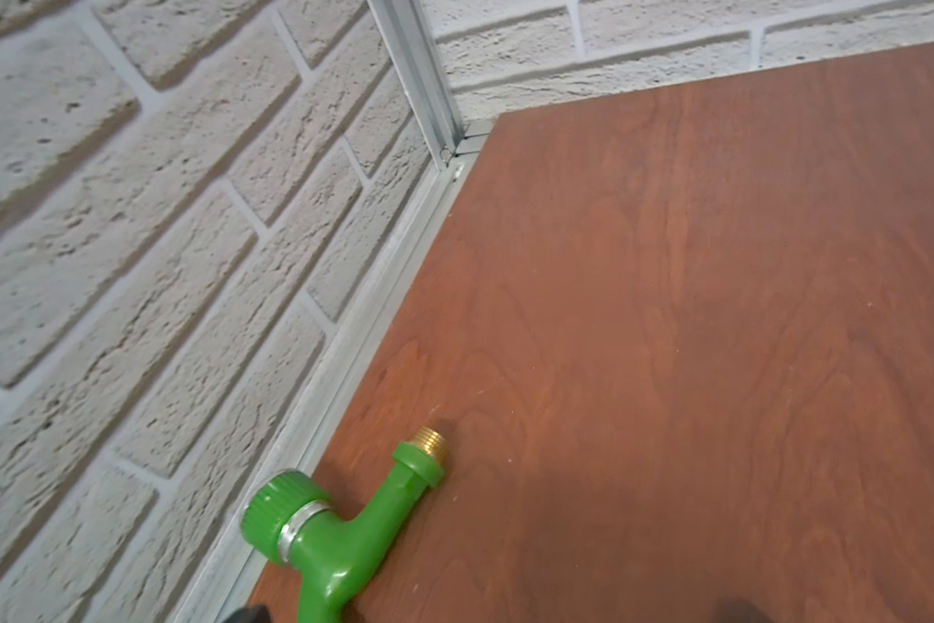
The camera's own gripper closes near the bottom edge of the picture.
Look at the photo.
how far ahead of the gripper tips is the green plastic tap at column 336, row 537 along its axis 93 mm
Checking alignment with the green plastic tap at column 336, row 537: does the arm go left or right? Left
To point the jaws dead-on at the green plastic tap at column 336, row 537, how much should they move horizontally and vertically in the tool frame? Left: 74 mm, down: 81 mm
